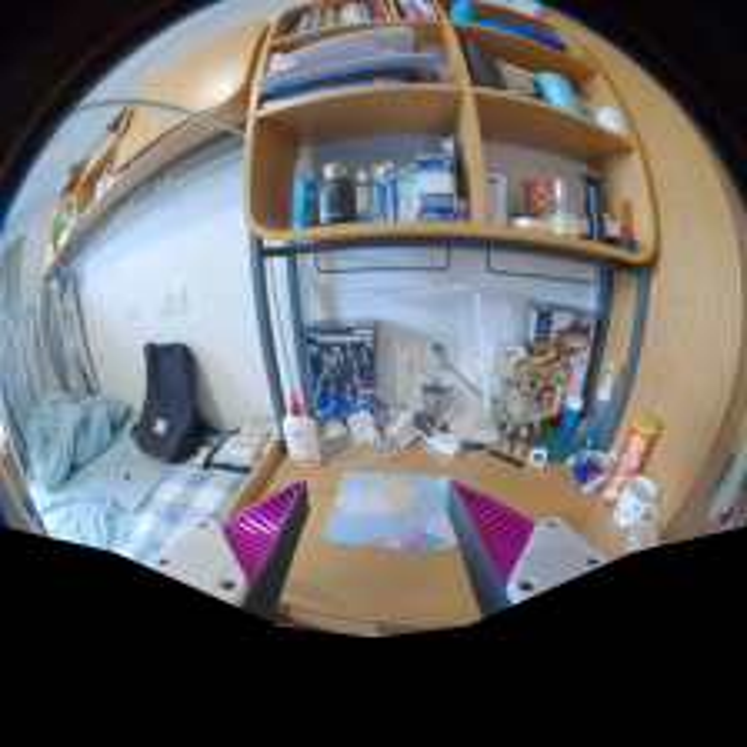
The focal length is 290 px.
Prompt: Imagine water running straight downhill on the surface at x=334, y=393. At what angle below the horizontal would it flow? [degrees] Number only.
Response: 90

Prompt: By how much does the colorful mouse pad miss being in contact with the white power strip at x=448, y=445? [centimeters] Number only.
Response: 7.0

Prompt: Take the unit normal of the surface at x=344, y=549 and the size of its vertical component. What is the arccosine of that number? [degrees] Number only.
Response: 0

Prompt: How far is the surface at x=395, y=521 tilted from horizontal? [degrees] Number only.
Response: 0

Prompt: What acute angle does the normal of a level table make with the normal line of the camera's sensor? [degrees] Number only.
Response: 66

